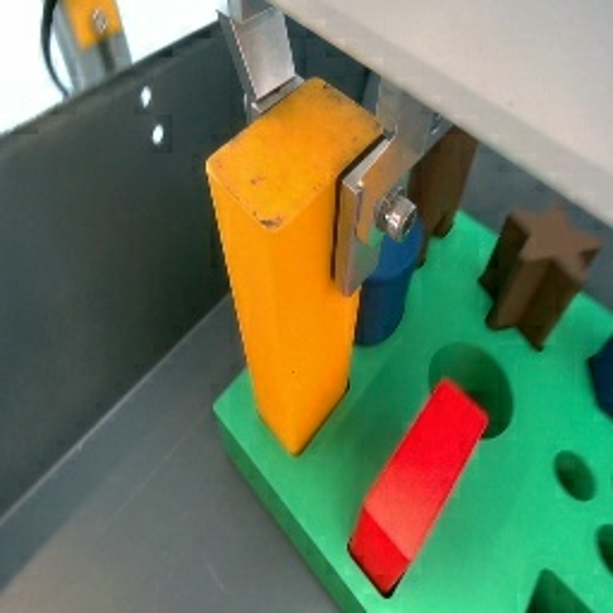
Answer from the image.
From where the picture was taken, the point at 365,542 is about seven inches away.
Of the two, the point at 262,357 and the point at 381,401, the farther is the point at 381,401.
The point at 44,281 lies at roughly nine inches from the camera.
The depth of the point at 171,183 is eleven inches.
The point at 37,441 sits ten inches from the camera.
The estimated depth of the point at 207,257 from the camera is twelve inches.
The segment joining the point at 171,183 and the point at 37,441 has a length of six inches.
